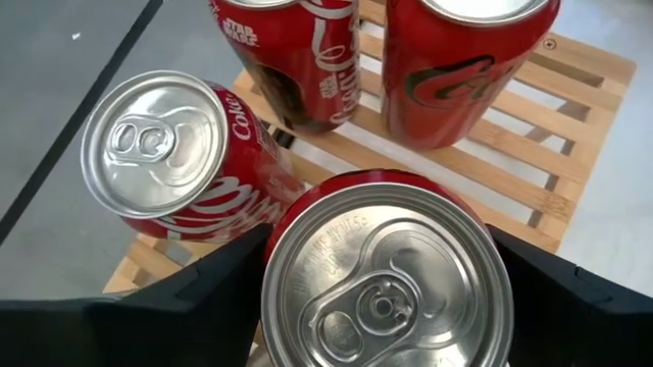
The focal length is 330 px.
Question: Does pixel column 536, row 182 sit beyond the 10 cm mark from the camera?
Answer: Yes.

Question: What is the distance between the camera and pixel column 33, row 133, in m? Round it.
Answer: 1.51 m or so.

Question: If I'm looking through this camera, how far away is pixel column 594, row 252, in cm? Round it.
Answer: 36 cm.

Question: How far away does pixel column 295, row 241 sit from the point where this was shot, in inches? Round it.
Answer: It's 3 in away.

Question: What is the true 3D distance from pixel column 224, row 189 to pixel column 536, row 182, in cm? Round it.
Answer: Best guess: 20 cm.

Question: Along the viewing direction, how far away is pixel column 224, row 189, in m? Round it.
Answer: The camera is 0.11 m from pixel column 224, row 189.

